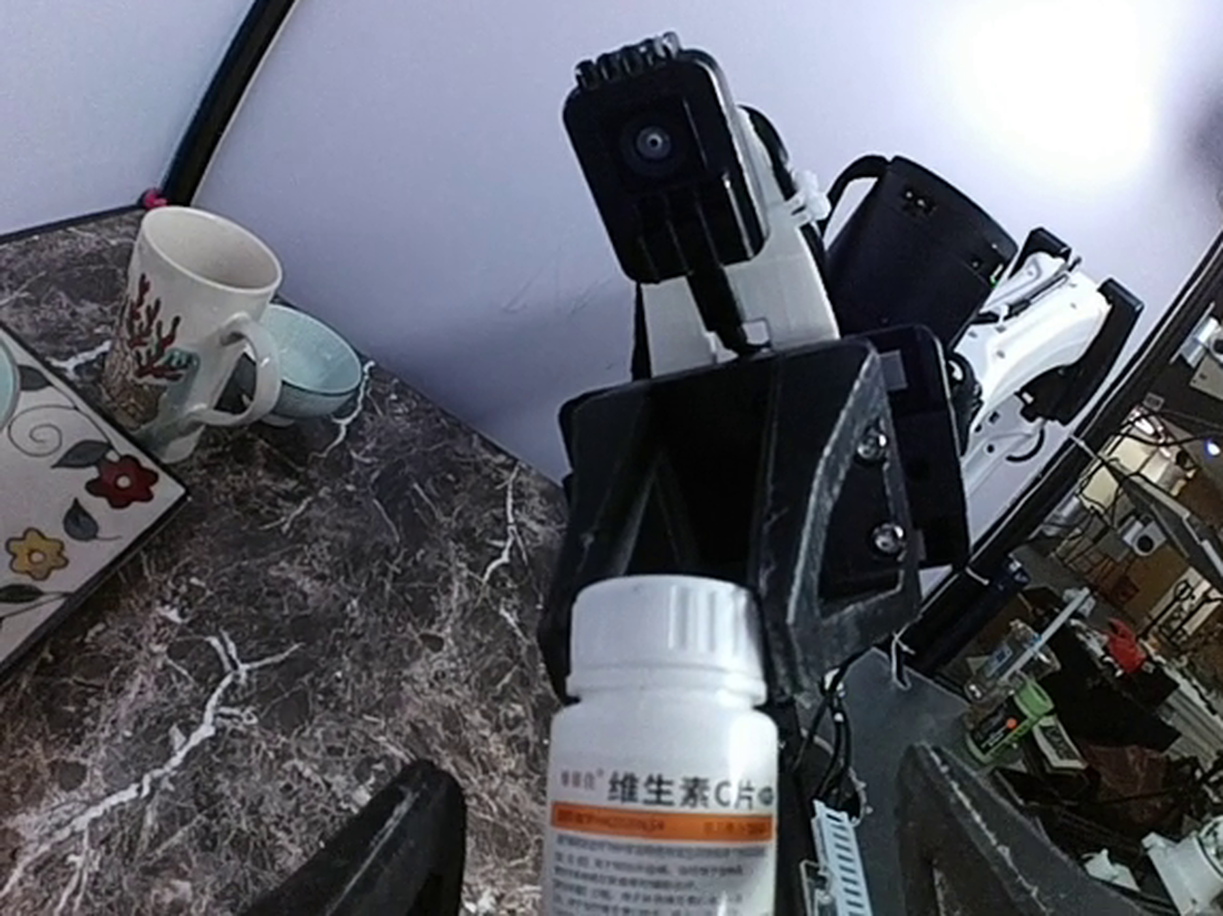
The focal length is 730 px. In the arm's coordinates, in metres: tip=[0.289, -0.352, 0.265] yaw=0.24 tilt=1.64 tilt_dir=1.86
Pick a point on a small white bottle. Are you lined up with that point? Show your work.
Small white bottle: pixel (662, 797)
Where the gripper would land, going straight down: (682, 795)
Offset right in the image ~ -0.007 m
Offset up in the image ~ -0.008 m
Image right, in the arm's axes = (cos(yaw), sin(yaw)) = (cos(0.24), sin(0.24)) = (0.971, 0.238)
Image up, in the arm's axes = (-sin(yaw), cos(yaw)) = (-0.238, 0.971)
Move = offset right * image right + offset up * image up = -0.007 * (0.971, 0.238) + (-0.008) * (-0.238, 0.971) = (-0.005, -0.009) m
Goal = tip + move = (0.289, -0.352) + (-0.005, -0.009) = (0.284, -0.361) m
Distance to move = sqrt((-0.005)**2 + (-0.009)**2) = 0.010 m
Lined up (within 0.02 m)? 0.010 < 0.02, so yes
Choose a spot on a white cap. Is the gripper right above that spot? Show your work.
White cap: pixel (643, 622)
Where the gripper would land, going straight down: (682, 795)
Offset right in the image ~ -0.018 m
Offset up in the image ~ 0.012 m
Image right, in the arm's axes = (cos(yaw), sin(yaw)) = (cos(0.24), sin(0.24)) = (0.971, 0.238)
Image up, in the arm's axes = (-sin(yaw), cos(yaw)) = (-0.238, 0.971)
Move = offset right * image right + offset up * image up = -0.018 * (0.971, 0.238) + 0.012 * (-0.238, 0.971) = (-0.020, 0.007) m
Goal = tip + move = (0.289, -0.352) + (-0.020, 0.007) = (0.269, -0.345) m
Distance to move = sqrt((-0.020)**2 + 0.007**2) = 0.021 m
Lined up (within 0.02 m)? 0.021 >= 0.02, so no
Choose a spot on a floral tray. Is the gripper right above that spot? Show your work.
Floral tray: pixel (82, 494)
Where the gripper would land, going straight down: (682, 795)
Offset right in the image ~ -0.230 m
Offset up in the image ~ 0.209 m
Image right, in the arm's axes = (cos(yaw), sin(yaw)) = (cos(0.24), sin(0.24)) = (0.971, 0.238)
Image up, in the arm's axes = (-sin(yaw), cos(yaw)) = (-0.238, 0.971)
Move = offset right * image right + offset up * image up = -0.230 * (0.971, 0.238) + 0.209 * (-0.238, 0.971) = (-0.273, 0.148) m
Goal = tip + move = (0.289, -0.352) + (-0.273, 0.148) = (0.016, -0.204) m
Distance to move = sqrt((-0.273)**2 + 0.148**2) = 0.311 m
Lined up (within 0.02 m)? 0.311 >= 0.02, so no
